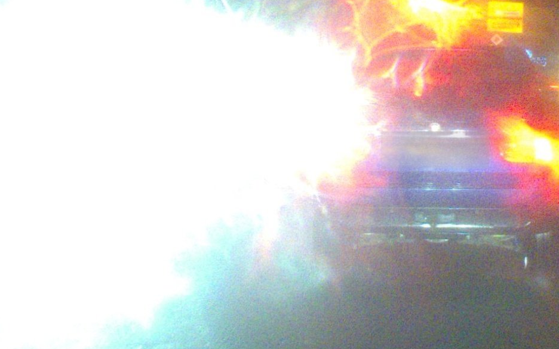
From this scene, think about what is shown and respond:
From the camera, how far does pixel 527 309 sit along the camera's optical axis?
13.6m

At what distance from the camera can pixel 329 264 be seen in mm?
13859

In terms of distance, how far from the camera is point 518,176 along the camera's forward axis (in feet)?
45.2

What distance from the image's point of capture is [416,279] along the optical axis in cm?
1383

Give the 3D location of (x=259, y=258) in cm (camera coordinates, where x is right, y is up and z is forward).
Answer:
(-16, -67, 1657)

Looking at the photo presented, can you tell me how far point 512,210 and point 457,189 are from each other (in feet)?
1.31

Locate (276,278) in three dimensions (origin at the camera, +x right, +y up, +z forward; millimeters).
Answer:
(-16, -705, 14013)

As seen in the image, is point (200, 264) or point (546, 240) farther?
point (200, 264)

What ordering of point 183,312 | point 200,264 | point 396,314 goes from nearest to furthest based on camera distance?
point 183,312 < point 396,314 < point 200,264

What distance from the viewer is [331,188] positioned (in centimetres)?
1387

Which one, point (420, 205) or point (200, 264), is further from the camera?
point (200, 264)

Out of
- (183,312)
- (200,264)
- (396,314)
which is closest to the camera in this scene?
(183,312)

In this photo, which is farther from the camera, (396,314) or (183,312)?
(396,314)

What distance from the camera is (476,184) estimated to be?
45.2 feet

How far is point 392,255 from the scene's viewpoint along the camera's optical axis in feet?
45.7

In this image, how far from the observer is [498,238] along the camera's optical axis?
45.1 ft

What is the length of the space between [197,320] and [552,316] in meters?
2.54

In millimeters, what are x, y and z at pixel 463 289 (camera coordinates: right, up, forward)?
(1234, -771, 13764)

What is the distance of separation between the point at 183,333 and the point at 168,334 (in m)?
0.19

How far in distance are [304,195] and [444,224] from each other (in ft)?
3.20

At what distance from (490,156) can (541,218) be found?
21.6 inches

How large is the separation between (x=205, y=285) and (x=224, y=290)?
0.94 feet

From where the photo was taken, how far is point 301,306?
13461mm
